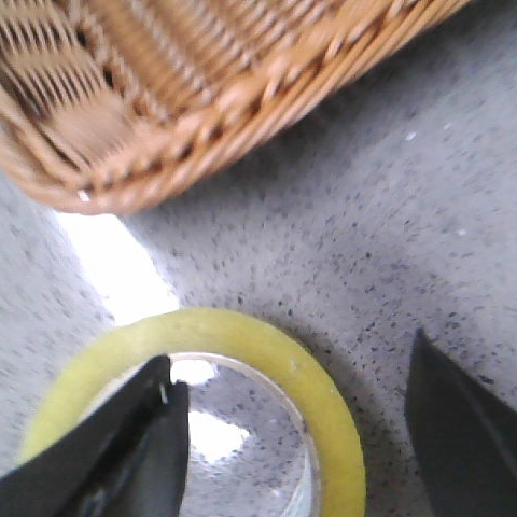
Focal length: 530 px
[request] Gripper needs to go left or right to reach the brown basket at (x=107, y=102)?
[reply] Left
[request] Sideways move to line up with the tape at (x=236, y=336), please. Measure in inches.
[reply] 0.7 in to the left
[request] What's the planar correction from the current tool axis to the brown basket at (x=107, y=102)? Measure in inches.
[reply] 2.7 in to the left / 2.0 in up
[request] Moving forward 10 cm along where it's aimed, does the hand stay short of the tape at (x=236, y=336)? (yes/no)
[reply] No
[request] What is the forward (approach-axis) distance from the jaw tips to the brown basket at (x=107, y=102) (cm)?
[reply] 10.6 cm
